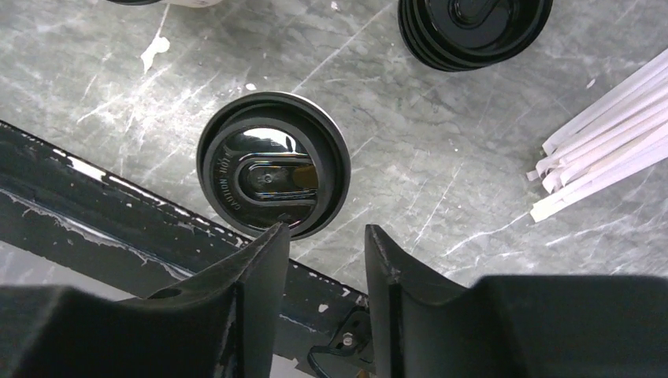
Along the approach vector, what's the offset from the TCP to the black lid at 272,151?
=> 0.049 metres
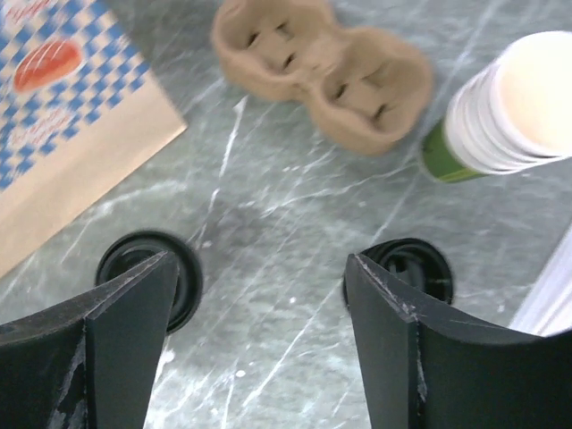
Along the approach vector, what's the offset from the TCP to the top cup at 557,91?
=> 0.163 metres
